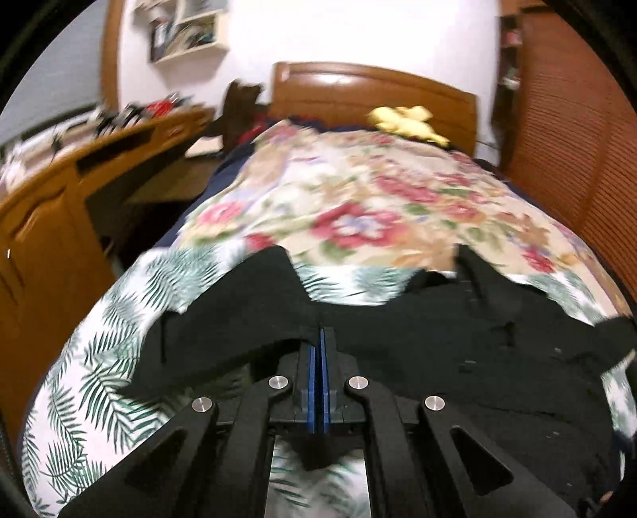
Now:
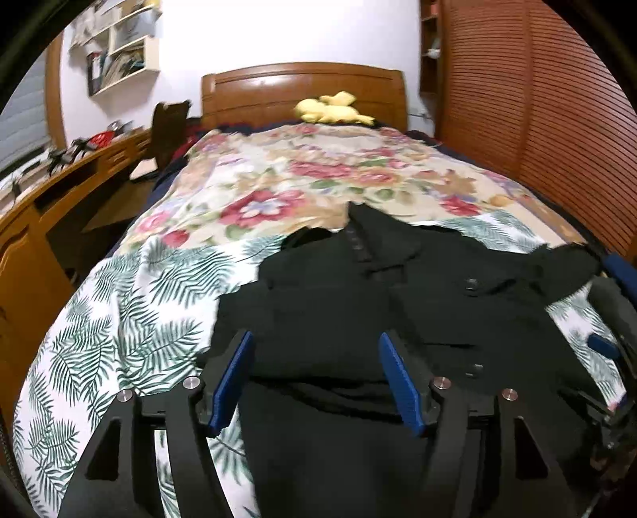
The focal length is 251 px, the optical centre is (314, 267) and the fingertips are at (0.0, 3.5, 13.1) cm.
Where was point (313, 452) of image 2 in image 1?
out of view
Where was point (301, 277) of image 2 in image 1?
[427, 329]
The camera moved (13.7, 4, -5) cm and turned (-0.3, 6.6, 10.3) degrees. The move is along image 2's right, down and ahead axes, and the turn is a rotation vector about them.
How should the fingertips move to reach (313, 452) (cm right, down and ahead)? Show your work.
In image 1: out of view, so can't triangulate
Depth by eye ≈ 17.5 cm
Right of the camera ≈ -0.2 cm
Down from the camera ≈ 16.0 cm
Offset = (right, down, depth) − fingertips = (-0.2, 16.0, 17.5) − (0.0, 3.5, 13.1) = (-0.2, 12.5, 4.4) cm
Between the fingers? no
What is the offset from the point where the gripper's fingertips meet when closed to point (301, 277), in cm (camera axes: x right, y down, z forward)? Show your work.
In image 1: (427, 329)
Lens distortion: too large to triangulate
Depth by eye ≈ 34.6 cm
Right of the camera = (x − centre x) × depth / focal length = (301 − 314) × 34.6 / 251 = -1.8 cm
Down from the camera = (y − centre y) × depth / focal length = (277 − 267) × 34.6 / 251 = 1.4 cm
Offset = (right, down, depth) − fingertips = (-1.8, 1.4, 34.6) − (0.0, 3.5, 13.1) = (-1.8, -2.1, 21.5) cm
Between the fingers? no
